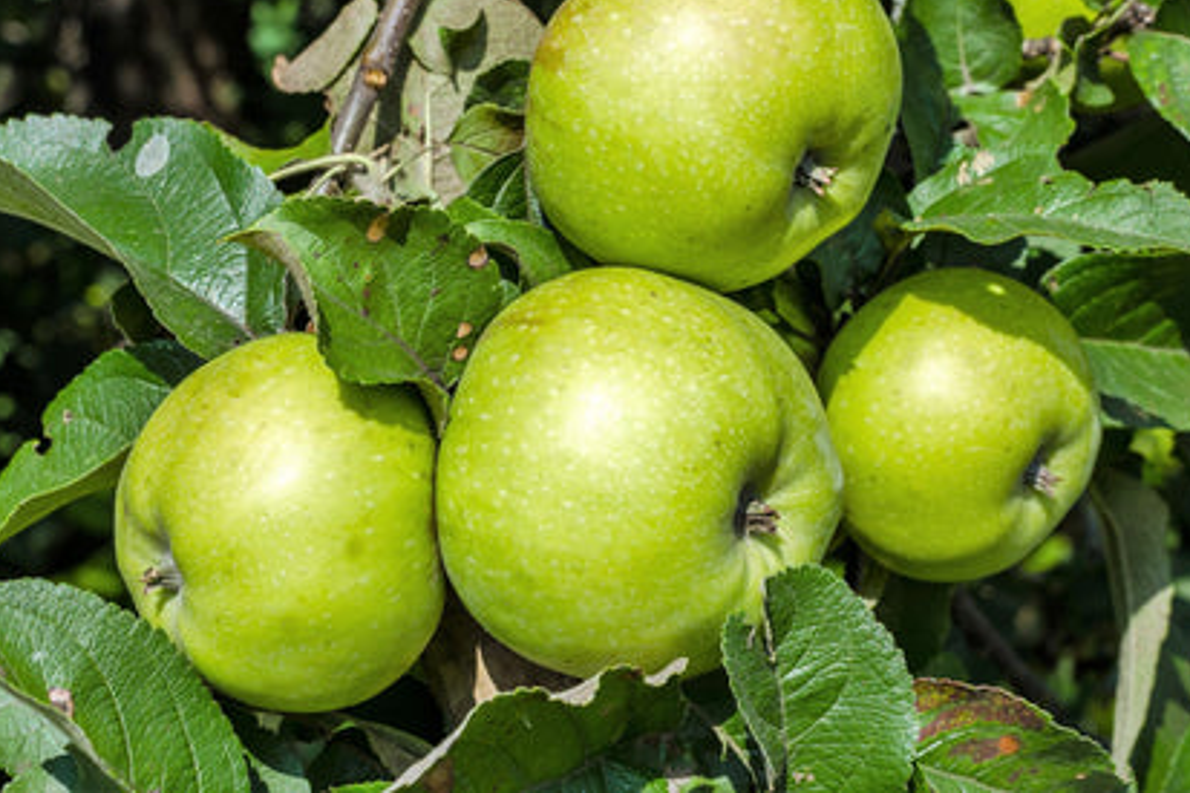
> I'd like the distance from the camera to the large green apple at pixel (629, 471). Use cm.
40.5cm
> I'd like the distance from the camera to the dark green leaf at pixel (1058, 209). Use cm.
44.6cm
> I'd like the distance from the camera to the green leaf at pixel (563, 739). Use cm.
41.3cm
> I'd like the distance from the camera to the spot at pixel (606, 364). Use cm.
41.3cm
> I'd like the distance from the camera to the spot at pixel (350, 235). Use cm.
42.0cm
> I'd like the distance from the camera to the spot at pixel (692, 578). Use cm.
41.1cm
